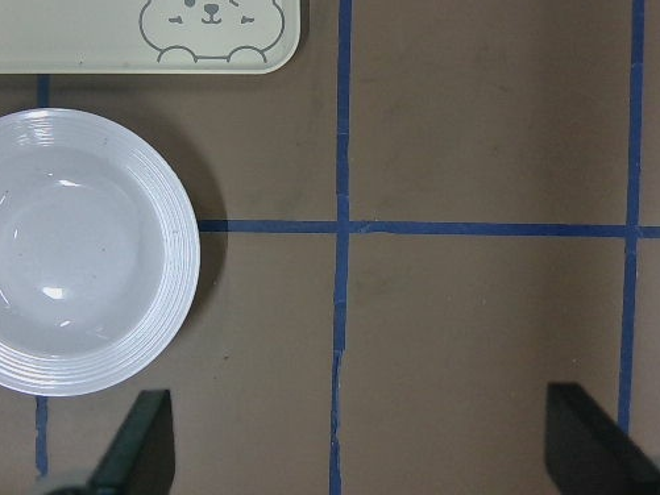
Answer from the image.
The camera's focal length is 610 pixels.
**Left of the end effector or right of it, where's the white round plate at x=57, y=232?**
Left.

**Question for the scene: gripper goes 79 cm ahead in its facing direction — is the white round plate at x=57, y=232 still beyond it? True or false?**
False.

